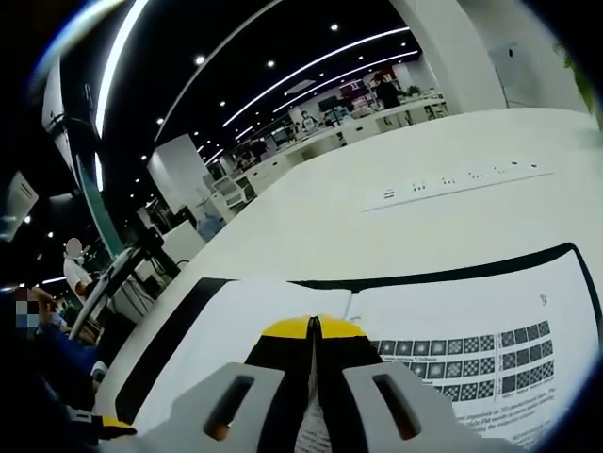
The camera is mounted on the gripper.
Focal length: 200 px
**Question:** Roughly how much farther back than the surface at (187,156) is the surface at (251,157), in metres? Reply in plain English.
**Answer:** The surface at (251,157) sits 0.90 metres further back.

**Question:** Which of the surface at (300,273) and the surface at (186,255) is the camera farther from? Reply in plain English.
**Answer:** I'd go with the surface at (186,255).

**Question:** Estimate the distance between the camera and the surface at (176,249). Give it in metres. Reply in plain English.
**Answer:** The depth is 1.58 metres.

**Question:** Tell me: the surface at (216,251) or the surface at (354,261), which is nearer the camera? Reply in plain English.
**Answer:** The surface at (354,261) is nearer the lens.

